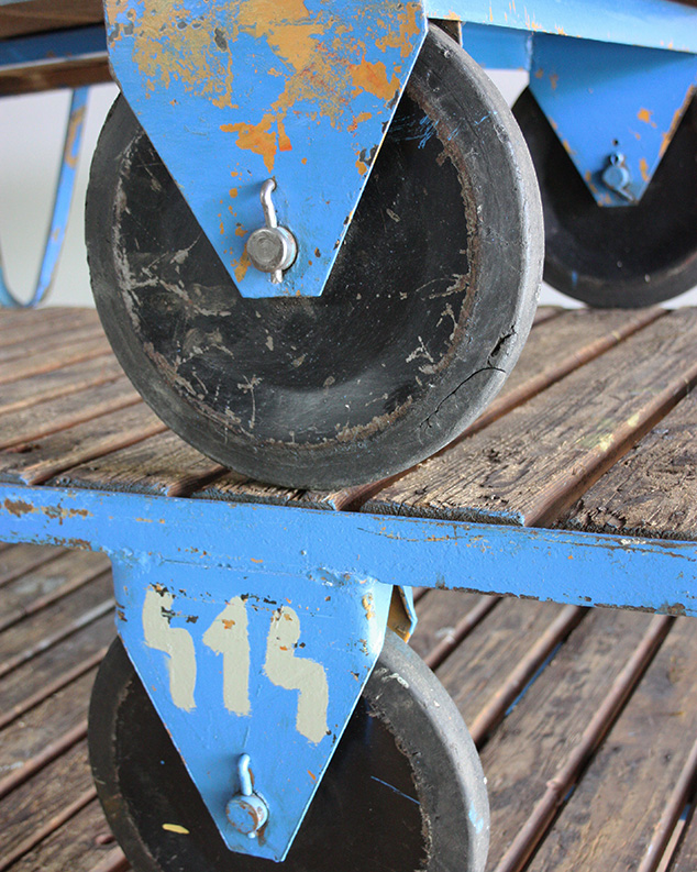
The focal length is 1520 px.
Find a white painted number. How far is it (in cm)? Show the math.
Position in the image: (238, 659)
Endpoints: (143, 619), (328, 696)
Size in the image = sqrt((328 - 143)**2 + (696 - 619)**2) = 200 px
Physical size ~ 9.5 cm
Distance from the camera = focal length * physical size / size in the image = 1520 * 9.5 / 200 = 72.2 cm
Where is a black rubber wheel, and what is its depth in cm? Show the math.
Position in the image: (371, 310)
Endpoints: (123, 366), (539, 224)
Size in the image = sqrt((539 - 123)**2 + (366 - 224)**2) = 440 px
Physical size ~ 19.4 cm
Distance from the camera = focal length * physical size / size in the image = 1520 * 19.4 / 440 = 67.0 cm
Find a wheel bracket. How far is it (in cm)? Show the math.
Position in the image: (251, 680)
Endpoints: (220, 567), (284, 856)
Size in the image = sqrt((284 - 220)**2 + (856 - 567)**2) = 296 px
Physical size ~ 14.1 cm
Distance from the camera = focal length * physical size / size in the image = 1520 * 14.1 / 296 = 72.4 cm
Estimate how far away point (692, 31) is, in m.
1.024
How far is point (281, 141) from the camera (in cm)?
64.7
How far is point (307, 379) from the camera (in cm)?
68.2
